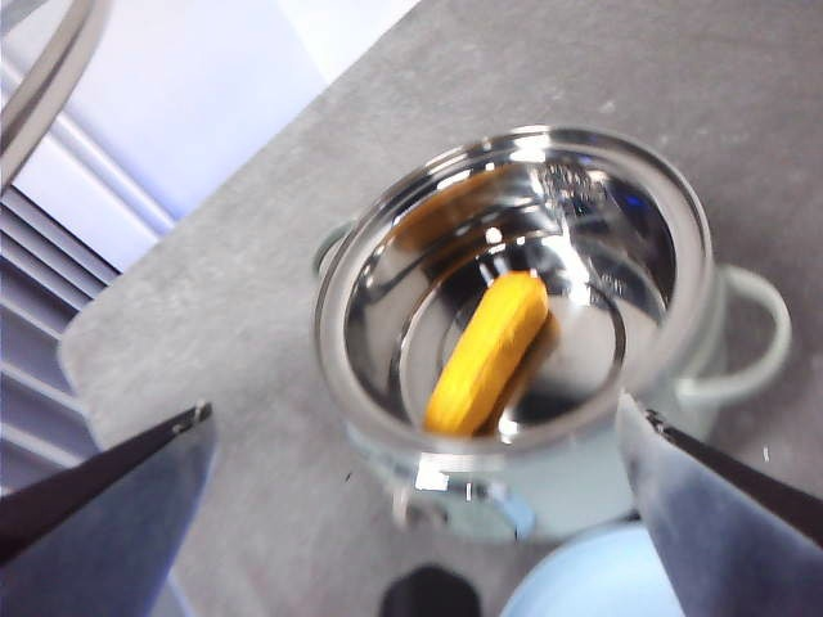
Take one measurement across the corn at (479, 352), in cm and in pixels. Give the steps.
Physical span ≈ 4.4 cm
Edges: (458, 340), (515, 372)
Span in pixels = √((515 - 458)² + (372 - 340)²) = 65 px
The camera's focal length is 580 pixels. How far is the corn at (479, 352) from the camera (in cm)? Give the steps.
Depth = focal length · physical span / span in pixels = 580 · 4.4 / 65 = 39.3 cm
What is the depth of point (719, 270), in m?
0.293
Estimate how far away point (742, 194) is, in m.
0.459
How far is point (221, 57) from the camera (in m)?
1.381
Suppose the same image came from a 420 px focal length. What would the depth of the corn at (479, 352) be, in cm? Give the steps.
Depth = focal length · physical span / span in pixels = 420 · 4.4 / 65 = 28.4 cm
